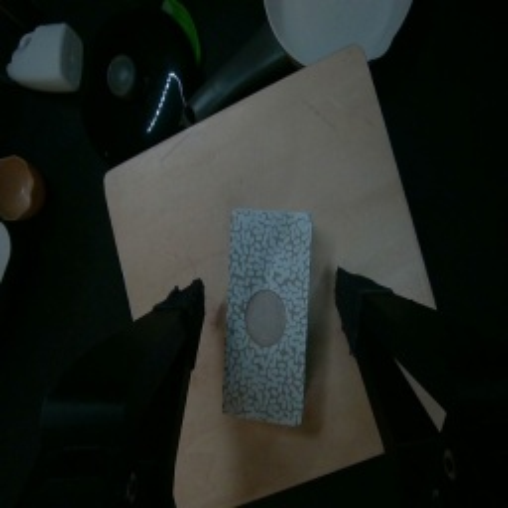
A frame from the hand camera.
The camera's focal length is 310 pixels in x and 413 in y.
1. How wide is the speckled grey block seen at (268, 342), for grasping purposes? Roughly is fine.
~3 centimeters
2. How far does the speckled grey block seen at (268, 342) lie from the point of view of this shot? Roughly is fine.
~13 centimeters
